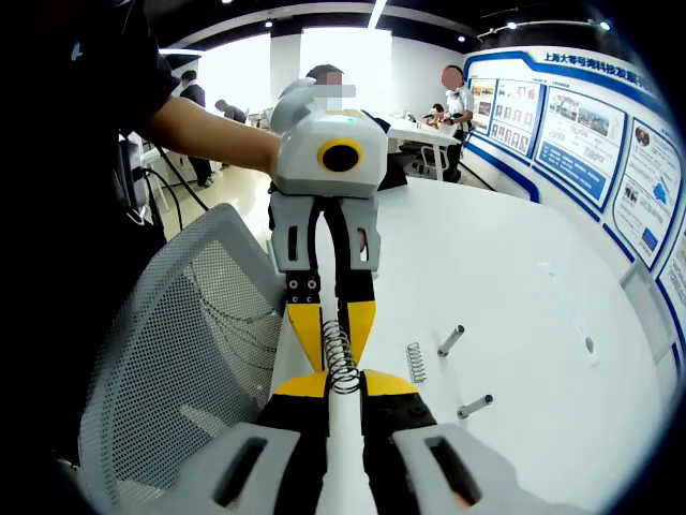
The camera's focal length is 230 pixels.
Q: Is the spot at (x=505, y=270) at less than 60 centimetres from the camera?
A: Yes.
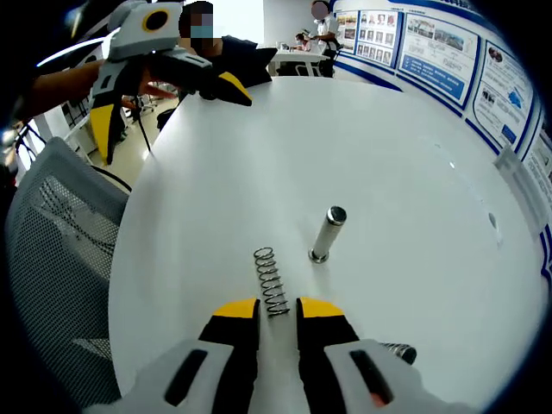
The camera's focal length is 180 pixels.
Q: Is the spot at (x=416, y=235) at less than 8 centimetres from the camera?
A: No.
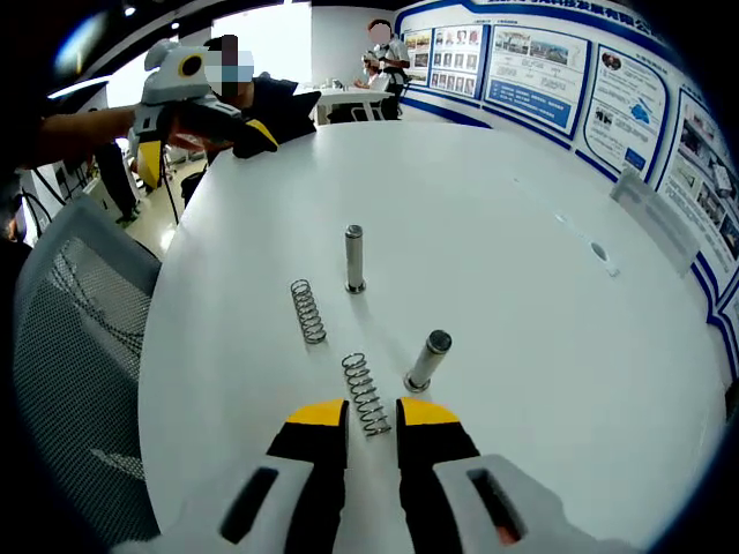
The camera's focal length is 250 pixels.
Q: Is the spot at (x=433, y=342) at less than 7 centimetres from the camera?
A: No.
